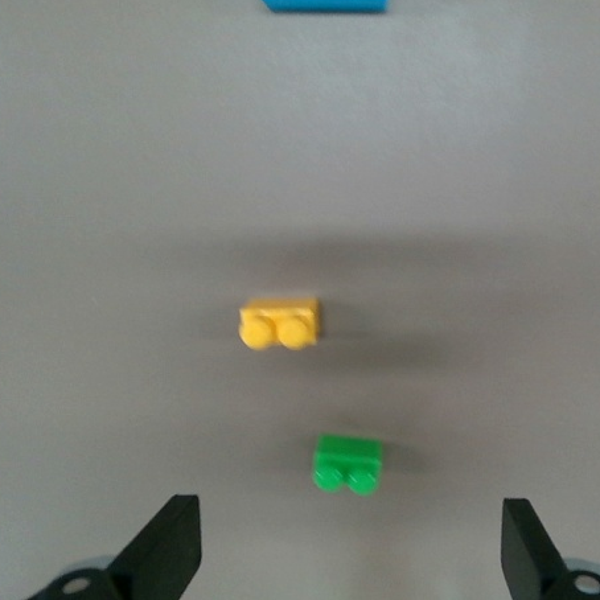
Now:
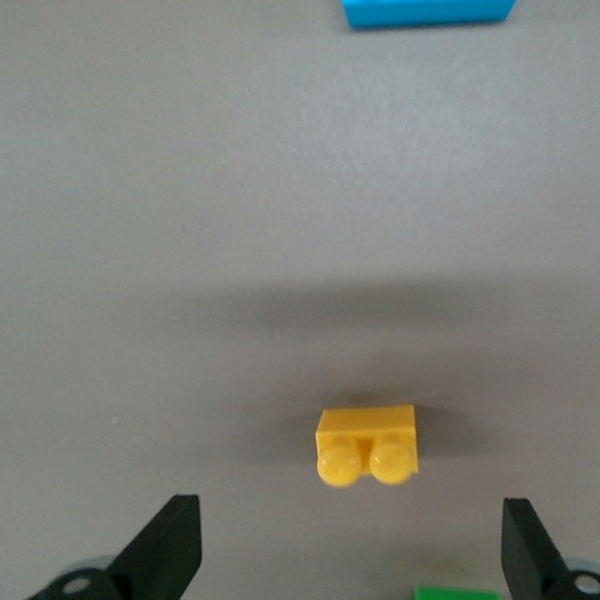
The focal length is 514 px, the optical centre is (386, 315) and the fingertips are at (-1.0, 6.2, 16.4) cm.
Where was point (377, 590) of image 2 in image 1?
[289, 434]
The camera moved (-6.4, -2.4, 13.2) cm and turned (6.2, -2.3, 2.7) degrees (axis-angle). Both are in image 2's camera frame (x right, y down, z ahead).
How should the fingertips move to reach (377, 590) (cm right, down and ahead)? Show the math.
Same point in image 1: (289, 434)
Lens distortion: small
Corrected for the turn = (289, 434) rotated by (-6.2, 2.3, -2.7) degrees = (315, 497)
Parallax in y = 497 - 590 = -93 px
Pixels from centre = 497 - 315 = 182 px
Depth = (focal length * move down - pixels from centre * move ahead) / parallax = (514 * (-2.4) - 182 * 13.2) / (-93) = (-1233.6 - 2402.4) / (-93) = -3636 / (-93) = 39.1 cm
Right of the camera ~ -0.7 cm
Down from the camera ~ 21.2 cm
Offset = (right, down, depth) - fingertips = (-0.7, 21.2, 39.1) - (-1.0, 6.2, 16.4) = (0.3, 15.0, 22.7) cm
If I closed now, would that point be between the fingertips? no
